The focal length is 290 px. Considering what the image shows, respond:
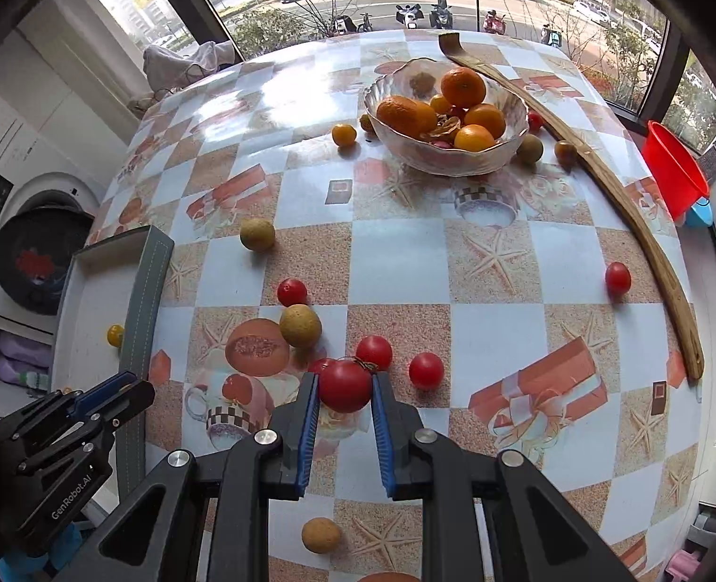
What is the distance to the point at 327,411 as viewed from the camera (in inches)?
6.63

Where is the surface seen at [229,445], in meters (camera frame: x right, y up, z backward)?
(-0.091, -0.110, -0.171)

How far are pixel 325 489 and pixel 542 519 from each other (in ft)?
0.477

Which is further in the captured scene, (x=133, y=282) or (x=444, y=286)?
(x=133, y=282)

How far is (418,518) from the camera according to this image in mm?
134

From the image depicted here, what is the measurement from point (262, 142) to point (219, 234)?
0.377 ft

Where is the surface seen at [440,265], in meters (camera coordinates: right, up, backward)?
(0.054, 0.017, -0.186)

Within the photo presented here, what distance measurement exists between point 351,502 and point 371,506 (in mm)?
13

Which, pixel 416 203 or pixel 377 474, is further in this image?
pixel 416 203

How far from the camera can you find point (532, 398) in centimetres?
14.6

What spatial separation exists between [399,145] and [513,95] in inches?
4.61

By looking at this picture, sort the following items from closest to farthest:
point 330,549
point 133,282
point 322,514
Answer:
point 330,549 → point 322,514 → point 133,282

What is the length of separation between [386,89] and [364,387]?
0.232 meters

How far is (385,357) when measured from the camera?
0.159 meters

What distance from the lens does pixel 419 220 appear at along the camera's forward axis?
0.200 metres

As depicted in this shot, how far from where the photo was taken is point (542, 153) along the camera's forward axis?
185mm

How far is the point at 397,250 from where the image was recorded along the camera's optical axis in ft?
0.643

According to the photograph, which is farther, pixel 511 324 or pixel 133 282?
pixel 133 282

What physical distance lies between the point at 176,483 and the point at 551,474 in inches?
7.75

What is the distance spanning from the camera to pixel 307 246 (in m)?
0.211

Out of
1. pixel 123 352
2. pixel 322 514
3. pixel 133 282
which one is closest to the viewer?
pixel 322 514

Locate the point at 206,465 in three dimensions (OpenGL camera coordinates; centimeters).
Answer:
(-4.1, -4.7, -6.1)

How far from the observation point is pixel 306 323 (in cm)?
16.7
